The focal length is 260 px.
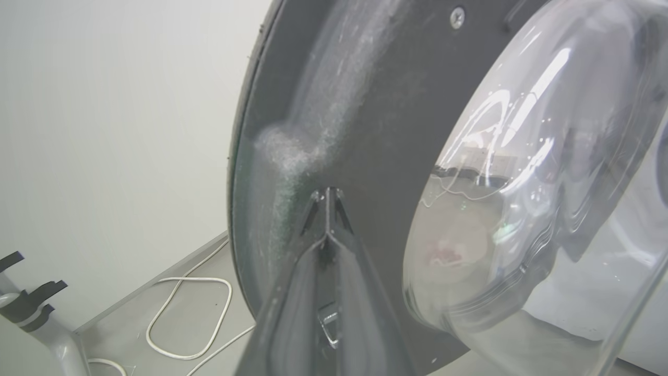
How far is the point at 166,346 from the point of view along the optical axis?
65.0 centimetres

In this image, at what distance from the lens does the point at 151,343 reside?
0.66 meters

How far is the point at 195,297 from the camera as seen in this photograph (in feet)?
2.50

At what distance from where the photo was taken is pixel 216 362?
59.5 cm

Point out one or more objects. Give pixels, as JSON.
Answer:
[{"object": "pale stand", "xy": [31, 308]}, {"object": "white cable", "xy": [188, 314]}]

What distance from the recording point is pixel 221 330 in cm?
67.0

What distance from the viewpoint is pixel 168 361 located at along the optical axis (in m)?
0.61
